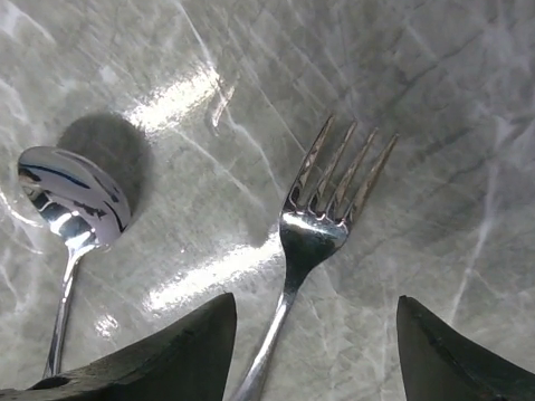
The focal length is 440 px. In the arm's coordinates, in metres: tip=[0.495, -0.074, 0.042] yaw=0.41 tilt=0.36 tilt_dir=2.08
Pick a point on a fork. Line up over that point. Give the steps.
Fork: pixel (315, 221)
Where the gripper would land: (319, 269)
Offset right in the picture ~ -0.002 m
Offset up in the picture ~ 0.021 m
Picture right, in the arm's axes = (cos(yaw), sin(yaw)) = (cos(0.41), sin(0.41)) = (0.917, 0.399)
Picture up, in the arm's axes = (-sin(yaw), cos(yaw)) = (-0.399, 0.917)
Move = offset right * picture right + offset up * picture up = -0.002 * (0.917, 0.399) + 0.021 * (-0.399, 0.917) = (-0.010, 0.018) m
Goal = tip + move = (0.495, -0.074) + (-0.010, 0.018) = (0.485, -0.056) m
Distance to move = sqrt((-0.010)**2 + 0.018**2) = 0.021 m
Lined up to begin with (within 0.02 m)? 0.021 >= 0.02, so no
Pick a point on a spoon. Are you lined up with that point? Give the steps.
Spoon: pixel (84, 208)
Where the gripper would land: (319, 269)
Offset right in the picture ~ -0.075 m
Offset up in the picture ~ 0.034 m
Picture right, in the arm's axes = (cos(yaw), sin(yaw)) = (cos(0.41), sin(0.41)) = (0.917, 0.399)
Picture up, in the arm's axes = (-sin(yaw), cos(yaw)) = (-0.399, 0.917)
Move = offset right * picture right + offset up * picture up = -0.075 * (0.917, 0.399) + 0.034 * (-0.399, 0.917) = (-0.082, 0.001) m
Goal = tip + move = (0.495, -0.074) + (-0.082, 0.001) = (0.413, -0.073) m
Distance to move = sqrt((-0.082)**2 + 0.001**2) = 0.082 m
Lined up (within 0.02 m)? 0.082 >= 0.02, so no
